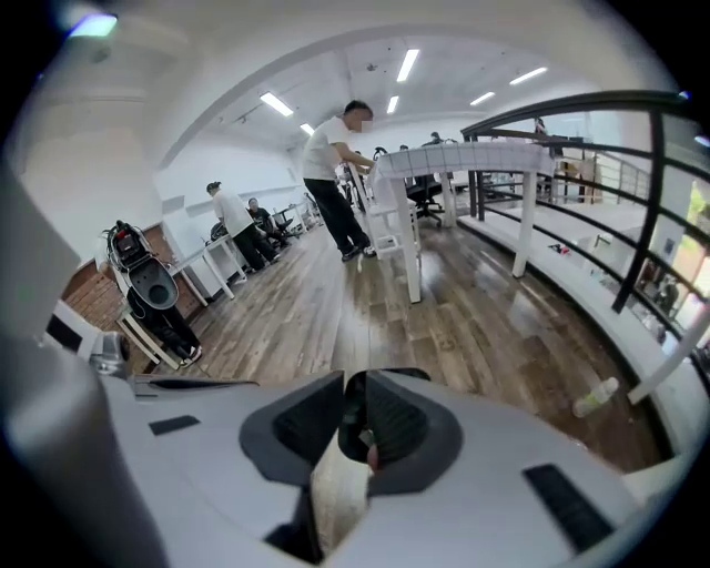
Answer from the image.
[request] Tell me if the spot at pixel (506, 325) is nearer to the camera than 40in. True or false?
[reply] True
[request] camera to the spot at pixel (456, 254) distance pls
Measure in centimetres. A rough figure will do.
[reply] Close to 124cm.
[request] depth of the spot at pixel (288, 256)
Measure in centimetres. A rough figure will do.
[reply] Approximately 267cm.
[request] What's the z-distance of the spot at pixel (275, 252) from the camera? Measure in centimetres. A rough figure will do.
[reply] That's 271cm.
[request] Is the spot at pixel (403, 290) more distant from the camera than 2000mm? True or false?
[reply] False
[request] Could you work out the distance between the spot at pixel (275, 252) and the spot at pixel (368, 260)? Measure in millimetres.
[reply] approx 1899mm
